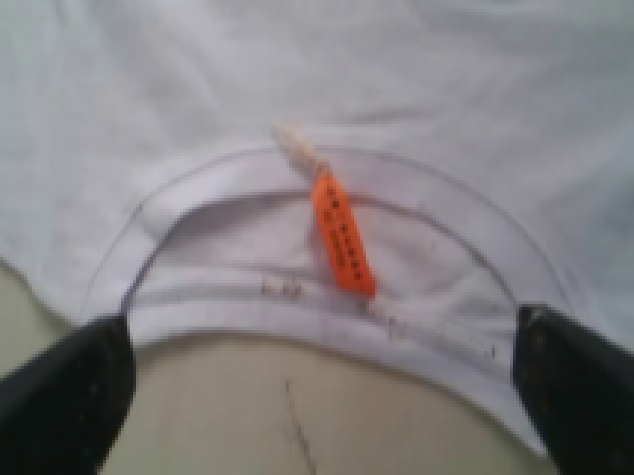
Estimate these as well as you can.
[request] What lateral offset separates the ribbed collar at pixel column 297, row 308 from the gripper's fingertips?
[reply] Left 0.9 centimetres.
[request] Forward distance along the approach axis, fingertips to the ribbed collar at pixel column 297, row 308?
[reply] 7.6 centimetres.
